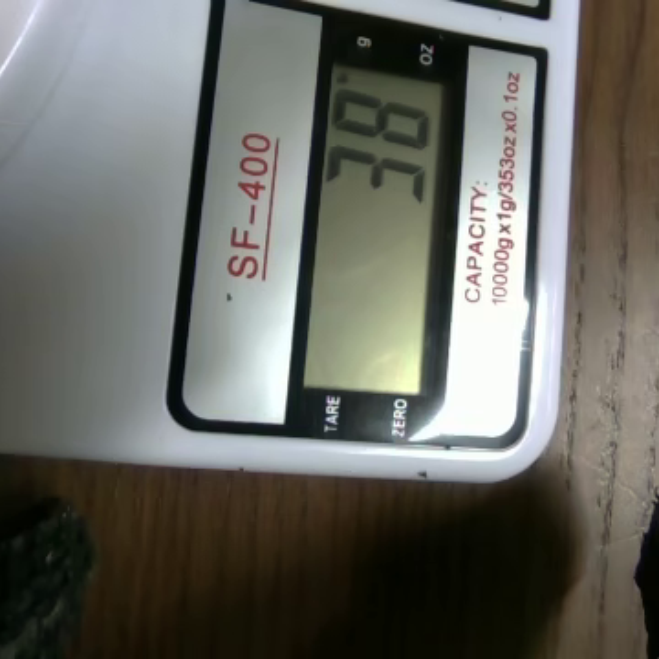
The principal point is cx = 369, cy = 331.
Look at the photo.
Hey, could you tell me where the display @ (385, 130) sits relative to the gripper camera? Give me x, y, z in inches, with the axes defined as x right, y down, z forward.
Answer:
0.1, -1.3, 3.8
